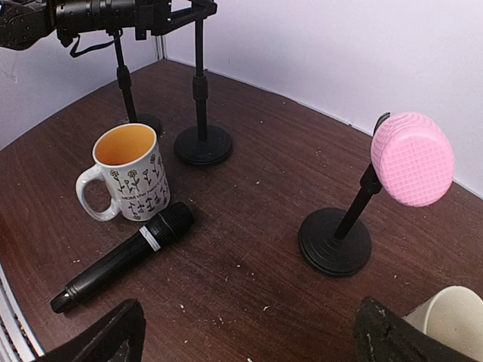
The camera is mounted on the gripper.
During a right-to-left gripper sweep in the camera's view, is the flowered mug reached after or before the gripper's present spot?
A: before
B: after
B
If the pink microphone near (411, 152) were turned to face the black microphone near (163, 230), would it be facing to the right or left in the photo?
A: left
B: right
A
If the picture were rotated 270 degrees clockwise, would the pink microphone near (411, 152) appear above or below the flowered mug?
A: below
B: above
B
